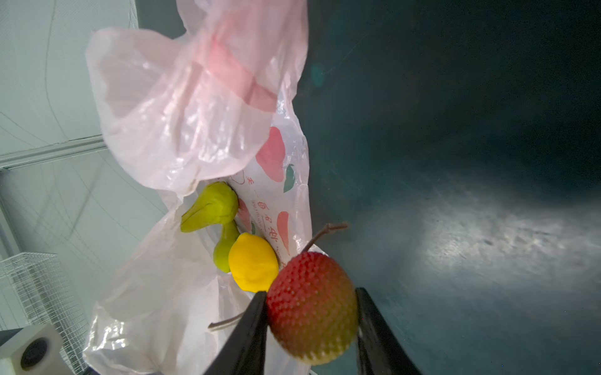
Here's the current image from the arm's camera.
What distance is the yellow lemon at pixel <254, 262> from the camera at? 0.302 meters
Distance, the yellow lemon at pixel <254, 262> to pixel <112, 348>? 0.159 meters
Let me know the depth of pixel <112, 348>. 0.215 meters
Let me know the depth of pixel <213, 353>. 0.278 meters
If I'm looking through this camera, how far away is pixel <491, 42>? 0.083 meters
